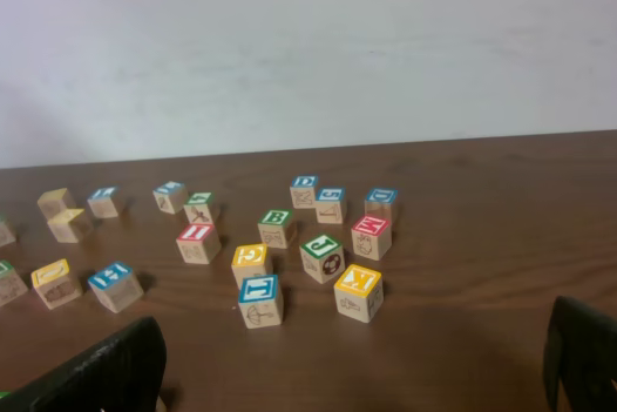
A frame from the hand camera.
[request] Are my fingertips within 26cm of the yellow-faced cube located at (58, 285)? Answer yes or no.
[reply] no
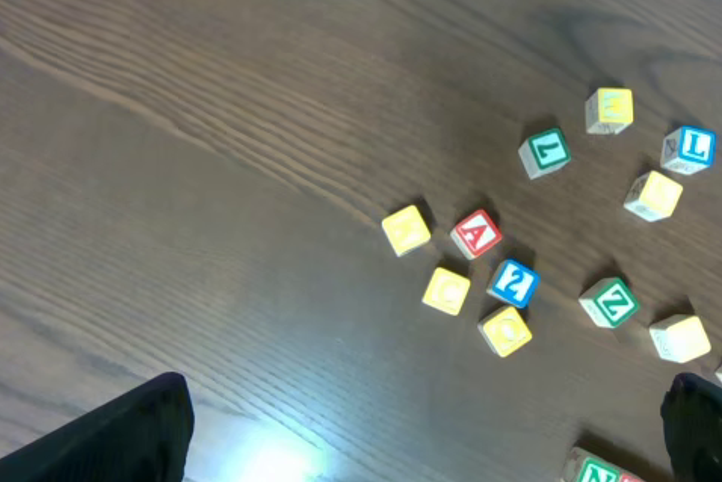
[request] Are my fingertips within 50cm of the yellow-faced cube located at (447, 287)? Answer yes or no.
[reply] yes
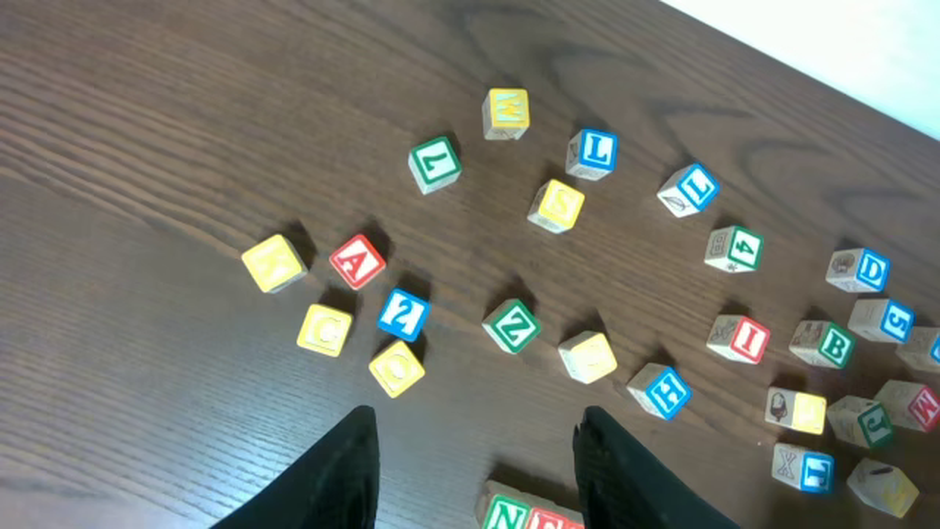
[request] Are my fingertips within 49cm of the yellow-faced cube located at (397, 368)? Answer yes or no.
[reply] yes
